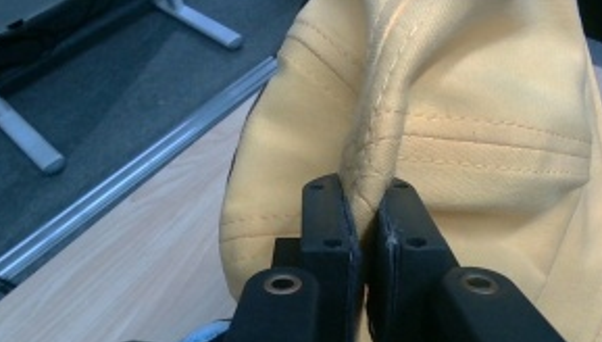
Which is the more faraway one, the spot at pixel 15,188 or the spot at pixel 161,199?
The spot at pixel 15,188

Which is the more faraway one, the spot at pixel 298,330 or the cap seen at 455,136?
The cap seen at 455,136

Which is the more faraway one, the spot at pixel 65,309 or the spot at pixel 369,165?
The spot at pixel 65,309

